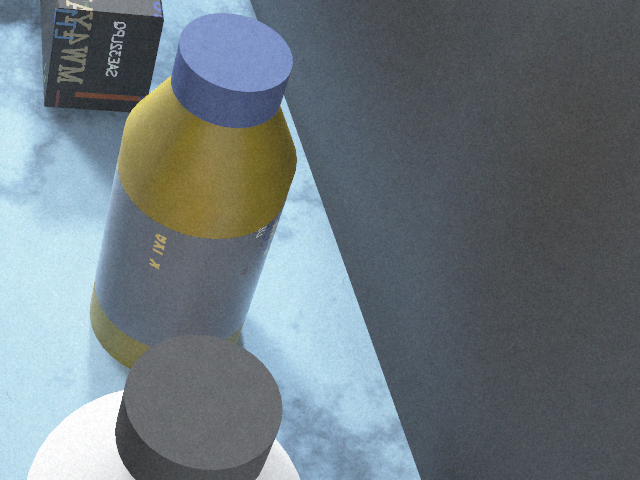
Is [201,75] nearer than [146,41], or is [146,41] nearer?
[201,75]

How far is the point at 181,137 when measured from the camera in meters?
0.341

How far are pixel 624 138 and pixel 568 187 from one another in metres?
0.026

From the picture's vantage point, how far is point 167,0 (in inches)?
20.58

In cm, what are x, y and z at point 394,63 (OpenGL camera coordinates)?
(2.3, 5.5, -40.7)

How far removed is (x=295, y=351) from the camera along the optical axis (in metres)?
0.424

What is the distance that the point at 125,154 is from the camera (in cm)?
35.3

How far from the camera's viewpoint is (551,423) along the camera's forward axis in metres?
0.329

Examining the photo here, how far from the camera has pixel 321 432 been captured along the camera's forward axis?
15.97 inches

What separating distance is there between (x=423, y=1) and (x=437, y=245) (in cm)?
7.2

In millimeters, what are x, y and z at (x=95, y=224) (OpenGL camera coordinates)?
(-76, 5, -438)

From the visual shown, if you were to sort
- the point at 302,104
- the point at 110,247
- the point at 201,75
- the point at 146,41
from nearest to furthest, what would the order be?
1. the point at 201,75
2. the point at 110,247
3. the point at 146,41
4. the point at 302,104

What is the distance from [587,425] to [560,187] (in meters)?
0.058

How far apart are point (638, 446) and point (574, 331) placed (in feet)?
0.114

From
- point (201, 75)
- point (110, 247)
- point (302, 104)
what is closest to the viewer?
point (201, 75)

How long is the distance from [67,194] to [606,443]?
0.215m

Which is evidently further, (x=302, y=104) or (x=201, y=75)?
(x=302, y=104)

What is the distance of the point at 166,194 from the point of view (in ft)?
1.134

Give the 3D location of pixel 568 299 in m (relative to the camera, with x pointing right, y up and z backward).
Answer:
(0.061, -0.015, -0.318)

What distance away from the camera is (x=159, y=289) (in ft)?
1.222

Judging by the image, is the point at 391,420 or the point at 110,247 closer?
the point at 110,247

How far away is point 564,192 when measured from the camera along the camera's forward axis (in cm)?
31.8

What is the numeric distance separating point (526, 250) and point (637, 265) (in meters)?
0.049
